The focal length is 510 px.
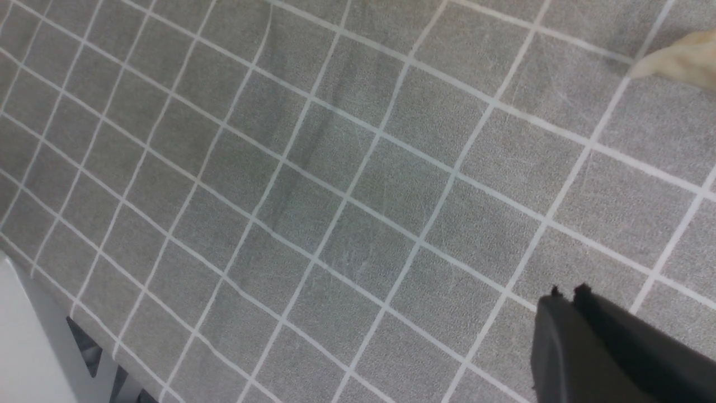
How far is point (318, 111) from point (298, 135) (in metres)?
0.02

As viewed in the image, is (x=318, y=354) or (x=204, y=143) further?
(x=204, y=143)

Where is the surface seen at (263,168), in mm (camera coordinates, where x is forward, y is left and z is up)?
(300, 62, 25)

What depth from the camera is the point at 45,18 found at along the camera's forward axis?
0.39 metres

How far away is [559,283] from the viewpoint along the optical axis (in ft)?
0.76

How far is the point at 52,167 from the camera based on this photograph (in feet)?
1.21

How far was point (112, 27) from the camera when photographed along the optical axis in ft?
1.17

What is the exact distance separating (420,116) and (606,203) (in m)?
0.10

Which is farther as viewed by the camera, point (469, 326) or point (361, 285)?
point (361, 285)

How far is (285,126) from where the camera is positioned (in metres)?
0.30

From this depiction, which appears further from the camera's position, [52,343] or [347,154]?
[52,343]

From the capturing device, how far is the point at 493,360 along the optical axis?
0.789 feet

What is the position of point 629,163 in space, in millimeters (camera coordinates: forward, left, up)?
(226, -115, 21)

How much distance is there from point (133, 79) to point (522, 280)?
0.925 feet

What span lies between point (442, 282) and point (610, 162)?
0.311ft

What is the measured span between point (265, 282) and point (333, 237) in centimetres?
5.0

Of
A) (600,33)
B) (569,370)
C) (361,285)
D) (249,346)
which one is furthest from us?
(249,346)

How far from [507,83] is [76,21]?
316 mm

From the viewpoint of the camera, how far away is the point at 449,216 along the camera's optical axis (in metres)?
0.25

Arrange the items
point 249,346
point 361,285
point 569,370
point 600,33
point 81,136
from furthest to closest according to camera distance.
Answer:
point 81,136, point 249,346, point 361,285, point 600,33, point 569,370

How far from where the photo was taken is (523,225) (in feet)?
0.79

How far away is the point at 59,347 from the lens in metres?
0.38

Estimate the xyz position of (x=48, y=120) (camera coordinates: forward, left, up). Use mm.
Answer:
(375, 235, 66)
